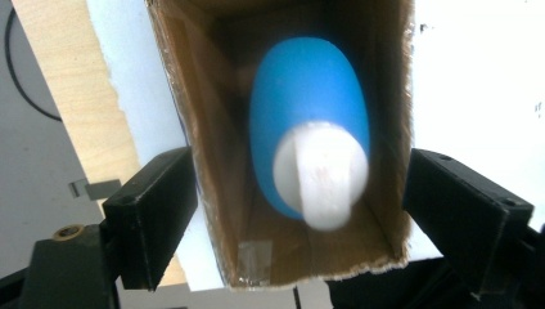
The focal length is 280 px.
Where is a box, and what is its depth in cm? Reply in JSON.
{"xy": [369, 26], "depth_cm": 14.3}
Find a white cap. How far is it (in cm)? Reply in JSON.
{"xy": [320, 169], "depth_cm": 8.8}
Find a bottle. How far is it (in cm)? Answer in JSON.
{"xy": [309, 124], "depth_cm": 9.6}
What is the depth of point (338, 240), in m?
0.165
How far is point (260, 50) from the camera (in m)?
0.266
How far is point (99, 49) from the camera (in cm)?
29.2
